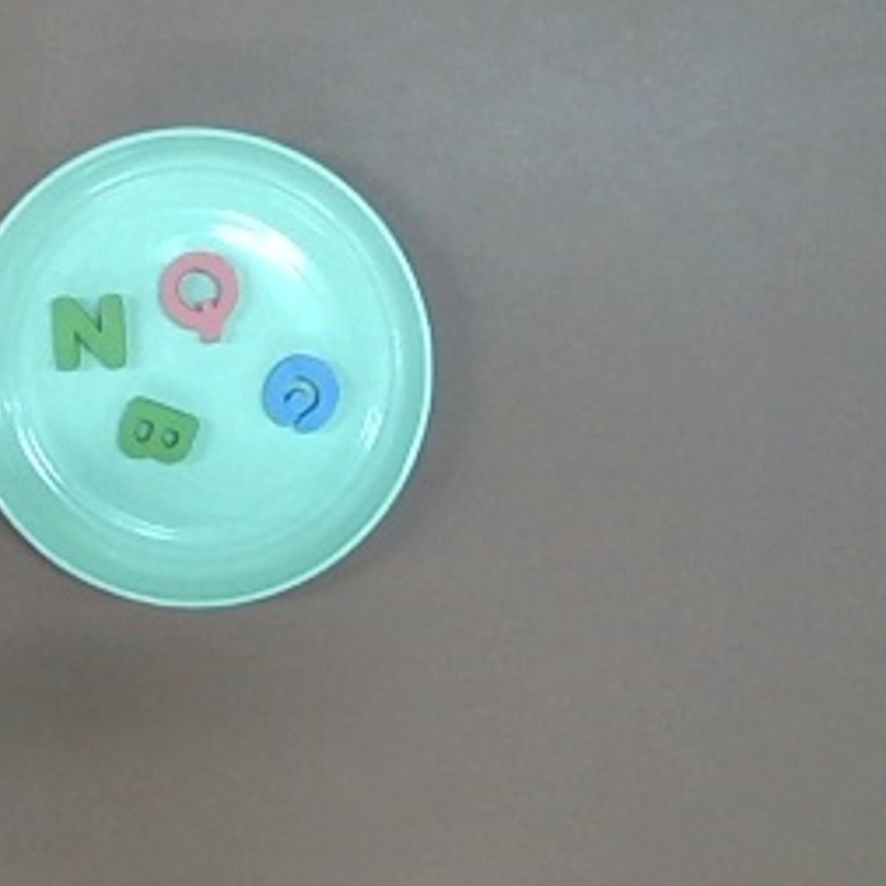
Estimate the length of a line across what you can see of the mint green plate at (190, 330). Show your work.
Actual size ≈ 19.7 cm
Edges: (192, 131), (192, 604)
Size in pixels = 604 - 131 = 473 px
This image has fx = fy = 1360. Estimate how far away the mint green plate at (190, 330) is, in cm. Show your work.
Distance from the camera = focal length · actual size / size in pixels = 1360 · 19.7 / 473 = 56.6 cm
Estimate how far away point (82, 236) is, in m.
0.574
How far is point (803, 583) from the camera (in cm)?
59.2
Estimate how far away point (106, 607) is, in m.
0.604
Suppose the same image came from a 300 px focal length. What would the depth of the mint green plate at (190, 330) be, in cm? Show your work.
Distance from the camera = focal length · actual size / size in pixels = 300 · 19.7 / 473 = 12.5 cm
